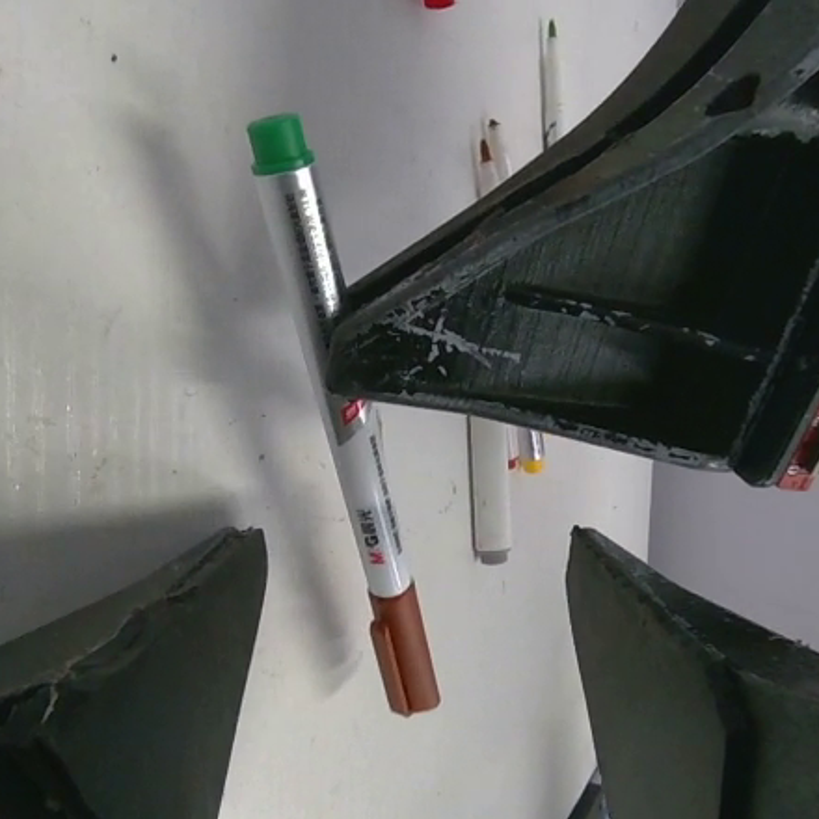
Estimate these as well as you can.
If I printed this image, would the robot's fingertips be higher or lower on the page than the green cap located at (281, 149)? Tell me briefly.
The robot's fingertips are lower in the image.
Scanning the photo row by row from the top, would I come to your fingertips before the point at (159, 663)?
Yes.
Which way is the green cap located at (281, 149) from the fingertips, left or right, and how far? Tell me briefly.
For the green cap located at (281, 149): 2.0cm left.
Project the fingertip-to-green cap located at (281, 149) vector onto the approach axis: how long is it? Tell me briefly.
Approx. 2.7cm.
